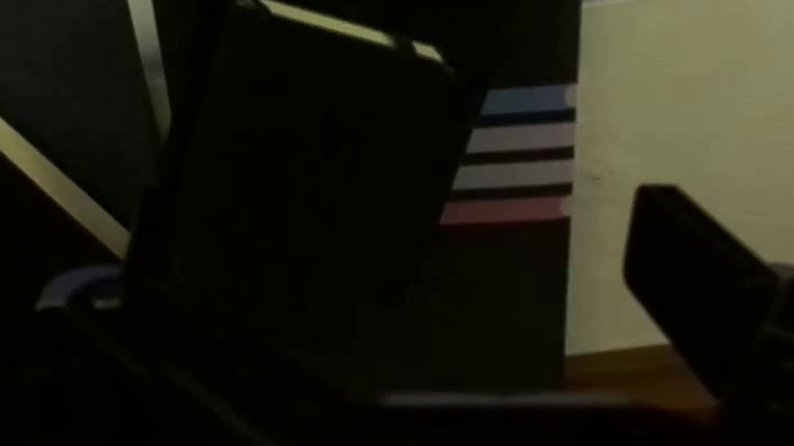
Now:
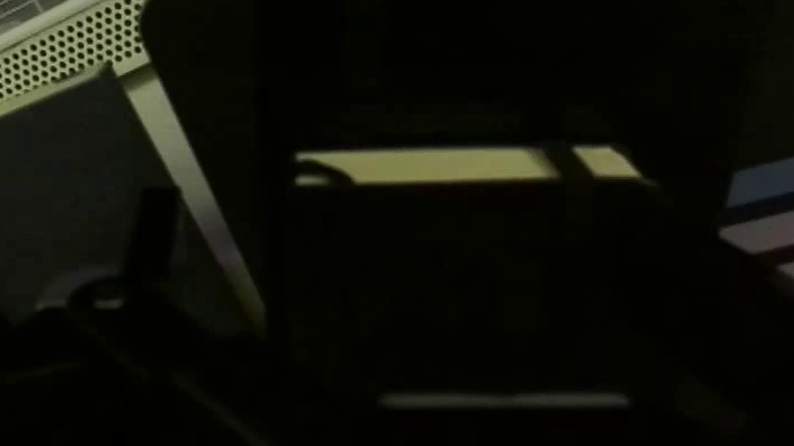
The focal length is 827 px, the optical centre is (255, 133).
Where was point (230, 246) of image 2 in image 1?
[158, 71]
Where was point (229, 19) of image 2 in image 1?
out of view
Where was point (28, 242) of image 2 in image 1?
[16, 29]
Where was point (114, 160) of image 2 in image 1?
out of view
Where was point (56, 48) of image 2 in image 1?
out of view
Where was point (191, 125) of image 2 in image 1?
out of view
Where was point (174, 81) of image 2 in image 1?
out of view
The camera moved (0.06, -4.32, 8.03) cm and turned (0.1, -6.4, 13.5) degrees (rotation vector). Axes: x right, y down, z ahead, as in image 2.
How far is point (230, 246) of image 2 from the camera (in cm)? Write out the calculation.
In image 1: (158, 71)
Lens distortion: small
Corrected for the turn = (158, 71) rotated by (-0.1, 6.4, -13.5) degrees = (238, 86)
Shift in y = 86 - 246 = -160 px
Pixels from centre = 86 - 133 = -47 px
Depth = (focal length * move down - pixels from centre * move ahead) / shift = (827 * (-4.32) - (-47) * 8.03) / (-160) = (-3572.64 - (-377.41)) / (-160) = -3195.23 / (-160) = 20.0 cm
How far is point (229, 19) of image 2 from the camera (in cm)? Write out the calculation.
In image 1: out of view, so can't triangulate
Estimated depth: about 16.6 cm
